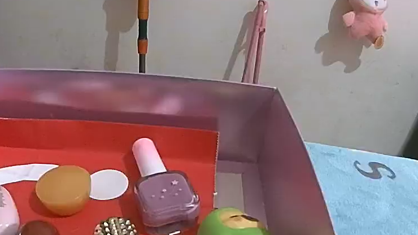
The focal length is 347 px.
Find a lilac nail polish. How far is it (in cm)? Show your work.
Location: (163, 199)
Endpoints: (135, 191), (187, 176)
Size in pixels = sqrt((187 - 135)^2 + (191 - 176)^2) = 54 px
Actual size ≈ 3.4 cm
Depth = focal length * actual size / size in pixels = 347 * 3.4 / 54 = 21.8 cm
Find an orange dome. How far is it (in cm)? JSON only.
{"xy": [63, 190], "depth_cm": 21.6}
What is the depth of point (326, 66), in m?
1.13
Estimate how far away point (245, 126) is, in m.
0.26
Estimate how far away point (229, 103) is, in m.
0.25
